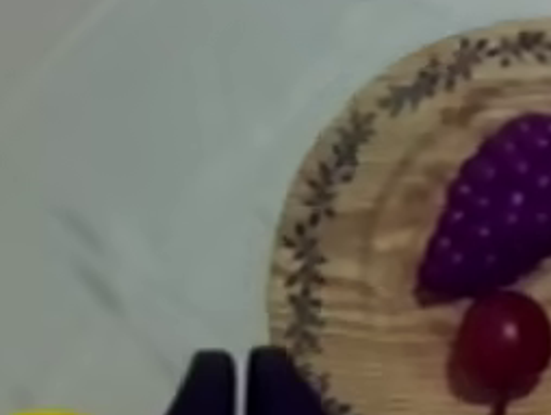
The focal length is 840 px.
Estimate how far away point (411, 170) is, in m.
0.500
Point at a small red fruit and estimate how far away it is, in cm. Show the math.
Position in the image: (502, 348)
Edge pixels: (465, 389), (537, 302)
Size in pixels = √((537 - 465)² + (389 - 302)²) = 113 px
Real size ≈ 5.7 cm
Depth = focal length · real size / size in pixels = 840 · 5.7 / 113 = 42.4 cm
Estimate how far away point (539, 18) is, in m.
0.509
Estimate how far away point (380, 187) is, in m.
0.499
